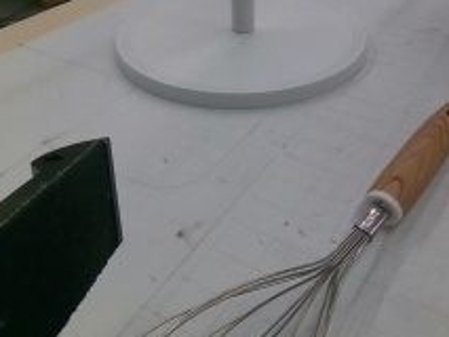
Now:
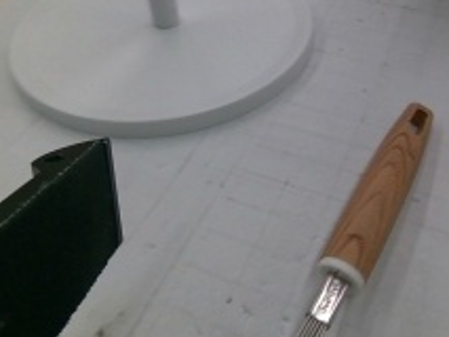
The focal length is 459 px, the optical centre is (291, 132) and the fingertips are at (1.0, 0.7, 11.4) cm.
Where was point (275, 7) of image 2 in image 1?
[335, 25]
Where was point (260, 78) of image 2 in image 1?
[321, 73]
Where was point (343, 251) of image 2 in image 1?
[386, 186]
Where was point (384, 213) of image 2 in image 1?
[423, 168]
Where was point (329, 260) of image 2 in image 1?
[374, 192]
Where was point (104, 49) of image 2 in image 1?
[192, 43]
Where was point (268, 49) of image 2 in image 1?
[329, 54]
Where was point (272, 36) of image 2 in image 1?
[333, 45]
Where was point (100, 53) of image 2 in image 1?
[188, 46]
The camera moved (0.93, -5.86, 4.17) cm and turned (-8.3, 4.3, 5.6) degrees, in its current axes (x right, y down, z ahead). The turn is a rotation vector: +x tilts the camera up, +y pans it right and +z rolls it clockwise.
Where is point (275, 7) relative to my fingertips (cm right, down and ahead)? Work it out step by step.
In image 1: (335, 25)
Lens distortion: small
Without the rotation = (335, 25) rotated by (8.3, -4.3, -5.6) degrees = (287, -50)
Shift in y = -50 - 7 = -57 px
Pixels from centre = -50 - 132 = -182 px
Depth = (focal length * move down - pixels from centre * move ahead) / shift = (459 * (-5.86) - (-182) * 4.17) / (-57) = (-2689.74 - (-758.94)) / (-57) = -1930.8 / (-57) = 33.9 cm
Right of the camera = (x - centre x) * depth / focal length = (275 - 291) * 33.9 / 459 = -1.2 cm
Down from the camera = (y - centre y) * depth / focal length = (7 - 132) * 33.9 / 459 = -9.2 cm
Offset = (right, down, depth) - fingertips = (-1.2, -9.2, 33.9) - (1.0, 0.7, 11.4) = (-2.2, -9.9, 22.5) cm
Between the fingers? no
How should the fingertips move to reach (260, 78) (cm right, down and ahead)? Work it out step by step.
In image 1: (321, 73)
Lens distortion: small
Without the rotation = (321, 73) rotated by (8.3, -4.3, -5.6) degrees = (278, 3)
Shift in y = 3 - 78 = -75 px
Pixels from centre = 3 - 132 = -129 px
Depth = (focal length * move down - pixels from centre * move ahead) / shift = (459 * (-5.86) - (-129) * 4.17) / (-75) = (-2689.74 - (-537.93)) / (-75) = -2151.81 / (-75) = 28.7 cm
Right of the camera = (x - centre x) * depth / focal length = (260 - 291) * 28.7 / 459 = -1.9 cm
Down from the camera = (y - centre y) * depth / focal length = (78 - 132) * 28.7 / 459 = -3.4 cm
Offset = (right, down, depth) - fingertips = (-1.9, -3.4, 28.7) - (1.0, 0.7, 11.4) = (-2.9, -4.1, 17.3) cm
Between the fingers? no
